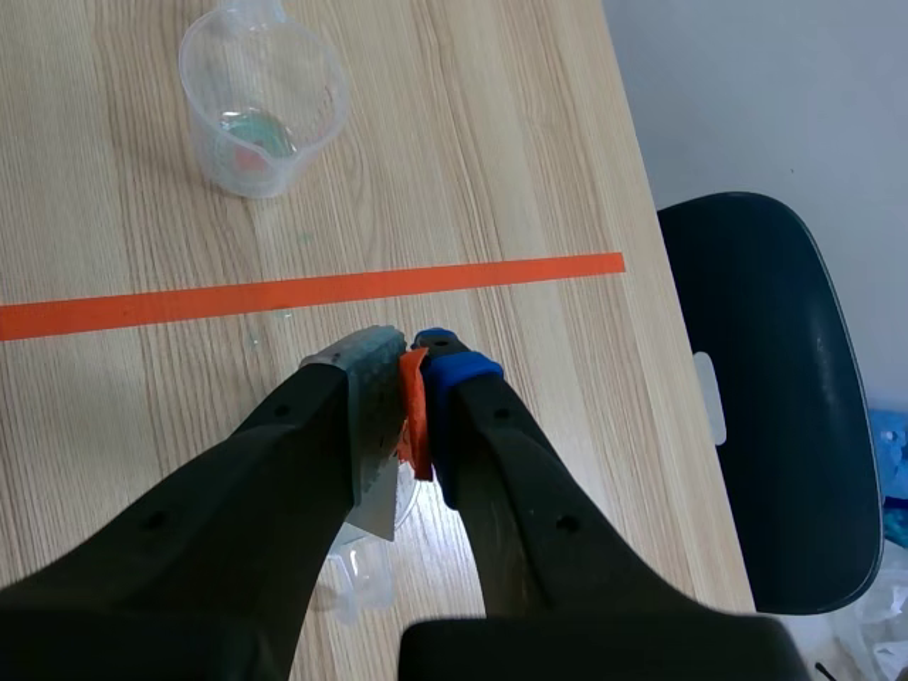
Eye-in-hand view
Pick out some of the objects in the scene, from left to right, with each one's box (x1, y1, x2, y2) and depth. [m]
1. orange tape strip: [0, 253, 624, 342]; 0.317 m
2. clear plastic measuring cup: [179, 0, 349, 197]; 0.406 m
3. black chair: [658, 193, 882, 614]; 0.591 m

